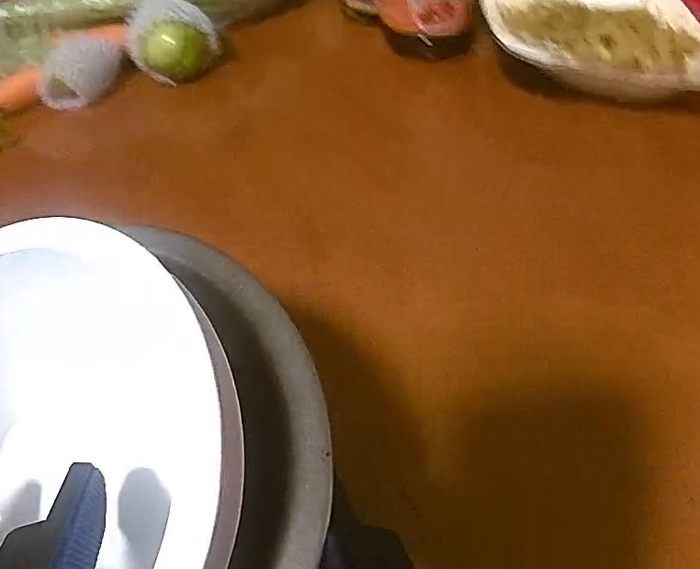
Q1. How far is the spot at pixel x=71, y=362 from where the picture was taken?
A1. About 12.7 centimetres from the camera.

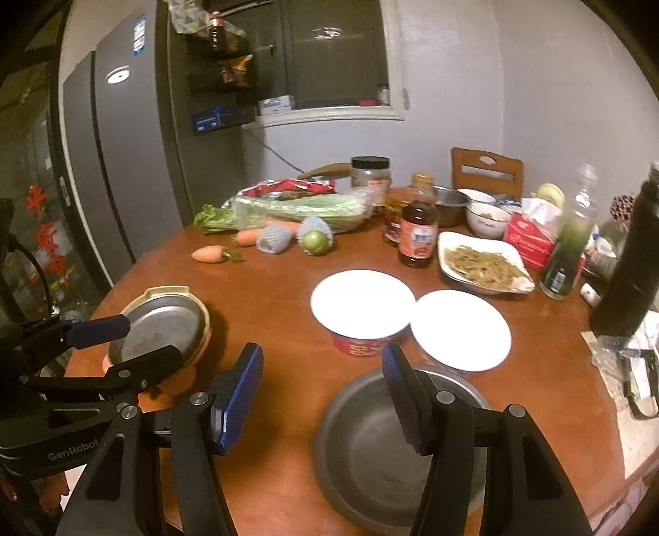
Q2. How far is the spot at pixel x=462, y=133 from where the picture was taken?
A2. About 108.6 centimetres from the camera.

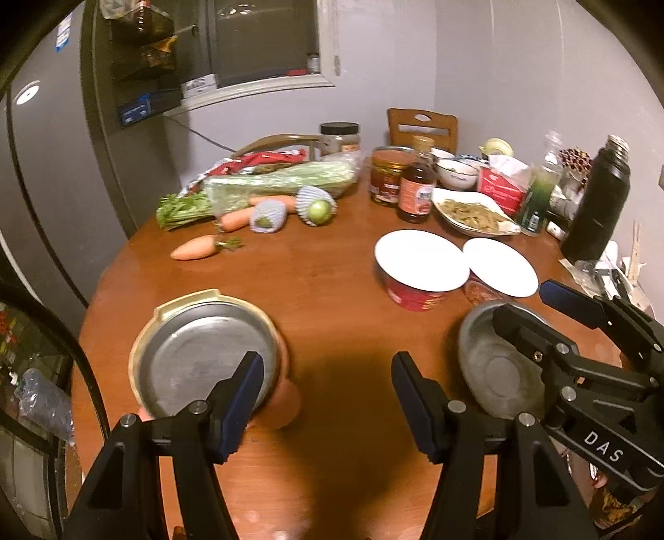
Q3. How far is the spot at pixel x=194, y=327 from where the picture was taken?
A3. About 23.8 centimetres from the camera.

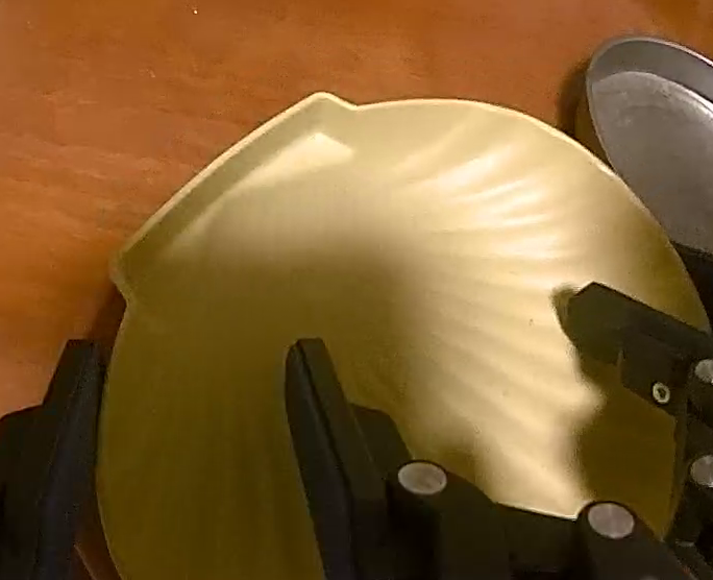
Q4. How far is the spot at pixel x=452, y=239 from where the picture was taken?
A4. About 16.2 centimetres from the camera.

